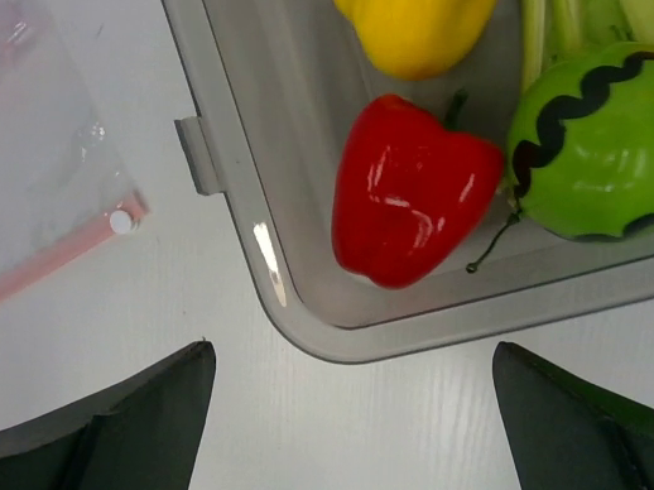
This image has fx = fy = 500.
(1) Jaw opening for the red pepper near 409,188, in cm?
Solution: 7 centimetres.
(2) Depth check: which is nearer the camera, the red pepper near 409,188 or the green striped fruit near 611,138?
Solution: The green striped fruit.
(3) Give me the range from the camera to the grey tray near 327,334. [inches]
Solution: 9 inches.
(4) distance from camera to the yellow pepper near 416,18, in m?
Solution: 0.21 metres.
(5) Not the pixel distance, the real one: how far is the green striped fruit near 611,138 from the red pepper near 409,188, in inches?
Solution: 3 inches.
